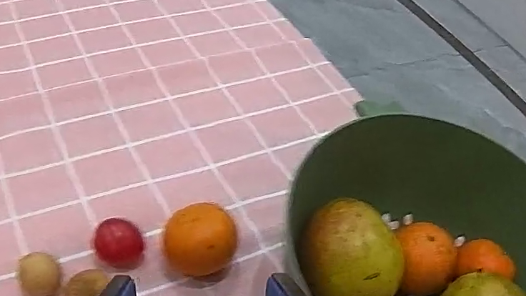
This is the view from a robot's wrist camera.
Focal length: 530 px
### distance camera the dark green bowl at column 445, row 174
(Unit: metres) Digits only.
0.330

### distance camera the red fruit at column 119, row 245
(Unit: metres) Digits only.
0.302

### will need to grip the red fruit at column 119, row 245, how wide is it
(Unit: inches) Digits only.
1.2

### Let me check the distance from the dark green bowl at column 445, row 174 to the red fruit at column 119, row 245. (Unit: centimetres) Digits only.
21.7

